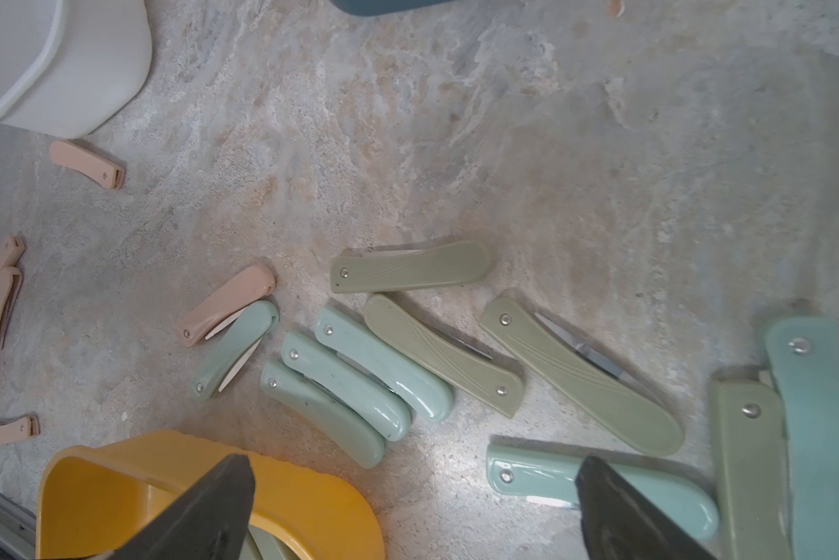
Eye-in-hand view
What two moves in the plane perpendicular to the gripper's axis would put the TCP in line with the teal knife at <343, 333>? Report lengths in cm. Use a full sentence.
The alignment correction needed for the teal knife at <343, 333> in the end effector's frame is 4.4 centimetres left and 3.6 centimetres down.
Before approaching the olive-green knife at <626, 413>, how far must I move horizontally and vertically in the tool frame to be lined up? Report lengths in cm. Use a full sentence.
The sideways and vertical offset from the gripper's axis to the olive-green knife at <626, 413> is 9.8 centimetres right and 3.4 centimetres down.
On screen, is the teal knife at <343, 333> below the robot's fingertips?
No.
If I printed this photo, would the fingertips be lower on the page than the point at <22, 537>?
No.
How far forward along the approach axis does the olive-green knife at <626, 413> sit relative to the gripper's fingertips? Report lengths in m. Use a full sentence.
The gripper's remaining advance to be level with the olive-green knife at <626, 413> is 0.050 metres.
